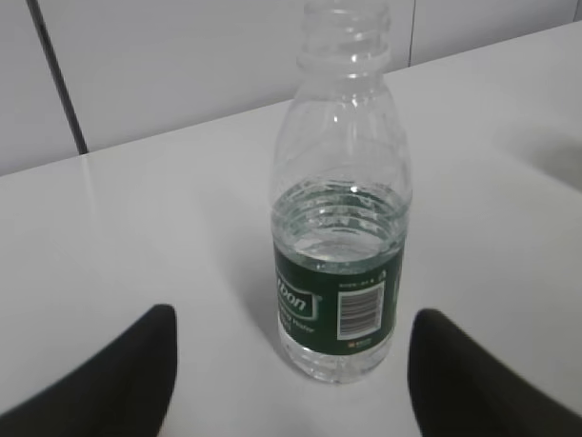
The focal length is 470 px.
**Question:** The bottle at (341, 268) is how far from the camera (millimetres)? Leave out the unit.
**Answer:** 186

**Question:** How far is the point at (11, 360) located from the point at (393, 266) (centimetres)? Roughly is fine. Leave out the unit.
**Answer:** 21

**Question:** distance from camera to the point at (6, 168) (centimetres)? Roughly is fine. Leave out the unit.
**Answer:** 43

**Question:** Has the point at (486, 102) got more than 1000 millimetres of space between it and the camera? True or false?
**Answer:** false

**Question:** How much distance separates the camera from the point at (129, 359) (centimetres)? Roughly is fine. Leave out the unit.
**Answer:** 9

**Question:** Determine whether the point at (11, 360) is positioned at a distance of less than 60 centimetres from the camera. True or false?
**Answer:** true

